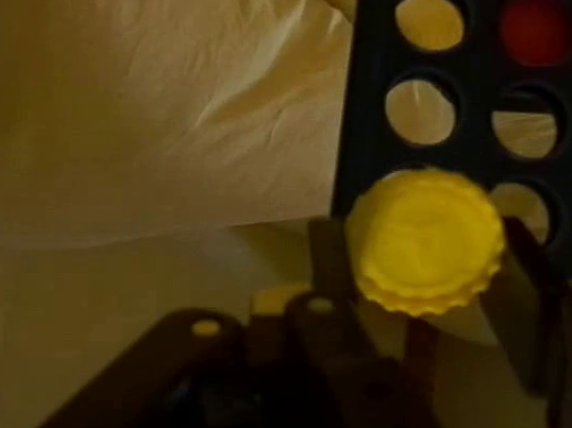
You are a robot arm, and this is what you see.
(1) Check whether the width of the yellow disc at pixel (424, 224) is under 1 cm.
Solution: no
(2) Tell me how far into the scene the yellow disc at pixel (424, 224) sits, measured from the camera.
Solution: 14.9 cm
